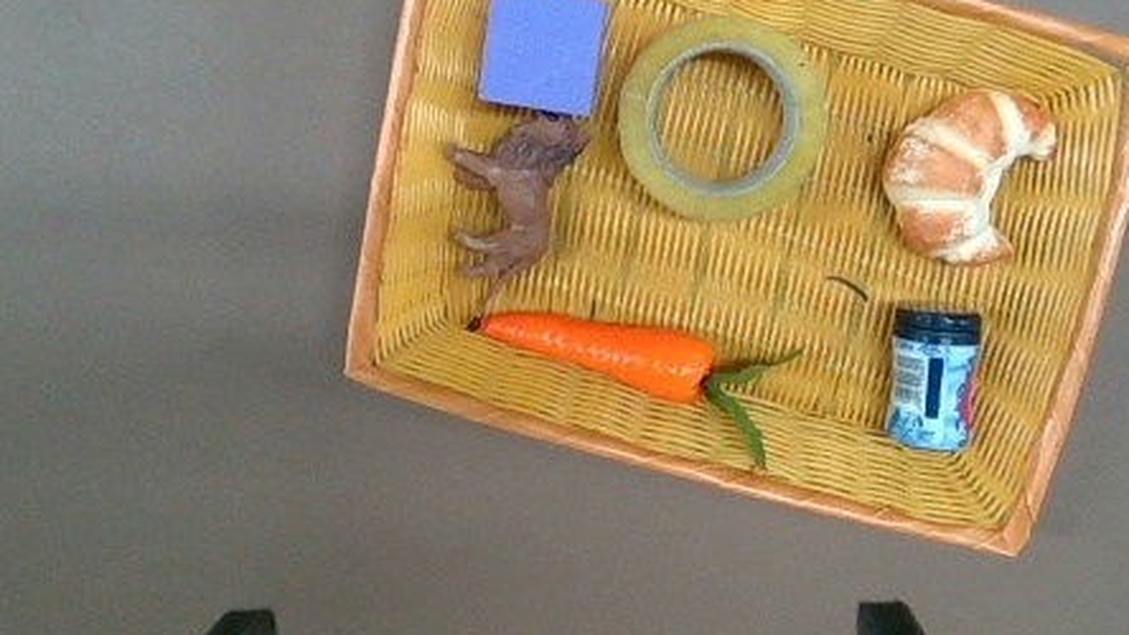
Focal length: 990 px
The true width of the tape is 4.5 inches.
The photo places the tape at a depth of 21.6 inches.
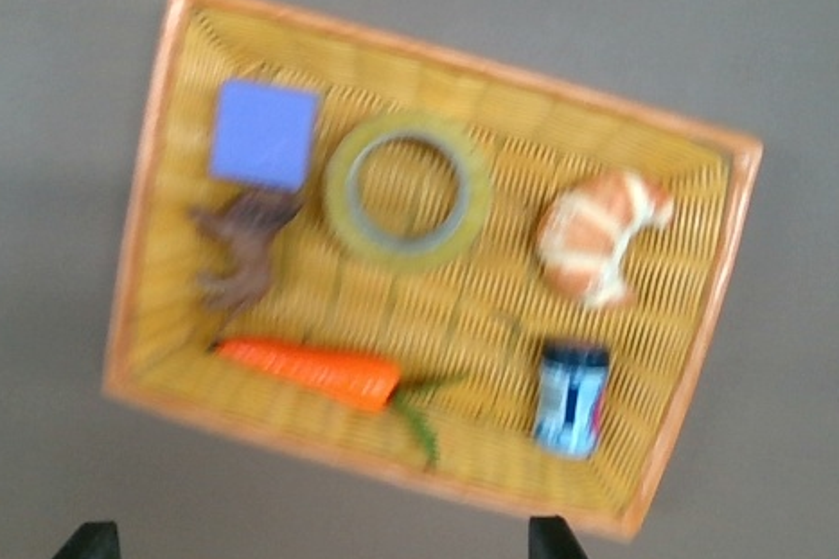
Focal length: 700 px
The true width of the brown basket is 15.7 inches.
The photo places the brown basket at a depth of 21.0 inches.
